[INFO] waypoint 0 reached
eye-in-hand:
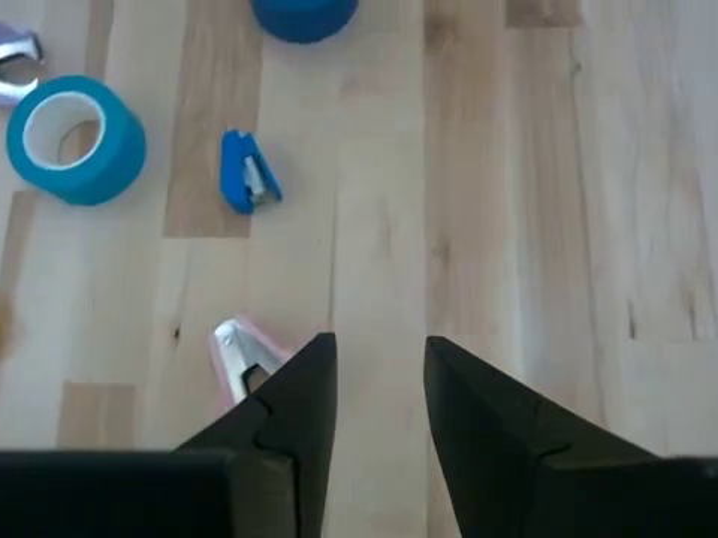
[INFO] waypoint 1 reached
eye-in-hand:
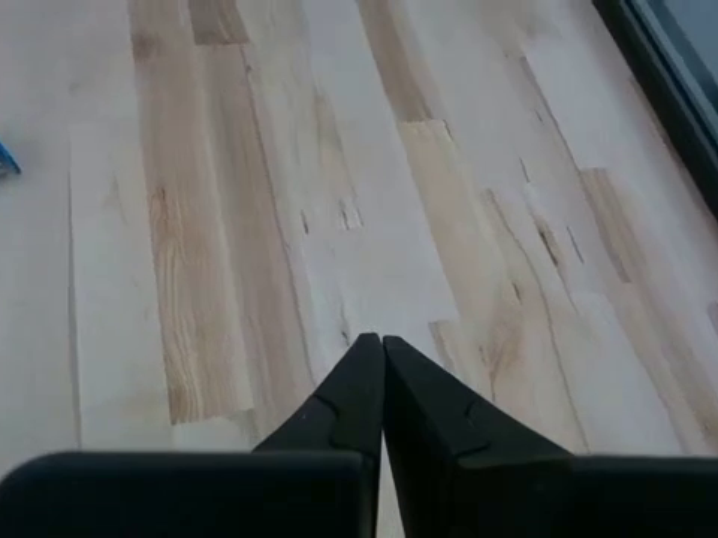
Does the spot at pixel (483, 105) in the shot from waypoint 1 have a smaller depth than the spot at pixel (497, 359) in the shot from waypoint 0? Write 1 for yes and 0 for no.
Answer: 0
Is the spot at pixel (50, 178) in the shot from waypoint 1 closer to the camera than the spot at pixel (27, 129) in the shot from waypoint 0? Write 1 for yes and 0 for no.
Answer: 0
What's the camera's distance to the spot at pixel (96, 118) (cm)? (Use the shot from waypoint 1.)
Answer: 31.1 cm
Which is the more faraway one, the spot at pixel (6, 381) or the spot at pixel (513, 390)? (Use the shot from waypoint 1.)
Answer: the spot at pixel (513, 390)
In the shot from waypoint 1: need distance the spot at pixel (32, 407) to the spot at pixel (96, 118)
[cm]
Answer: 18.4 cm
